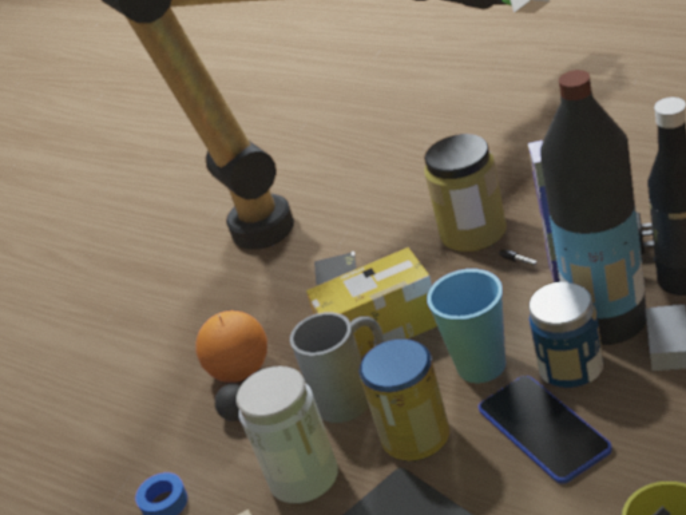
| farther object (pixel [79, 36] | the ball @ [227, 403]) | Pixel [79, 36]. |
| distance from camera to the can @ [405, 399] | 1.13 m. |
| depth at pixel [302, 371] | 1.23 m. |
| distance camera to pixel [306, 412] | 1.12 m. |
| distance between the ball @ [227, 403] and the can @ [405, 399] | 0.24 m. |
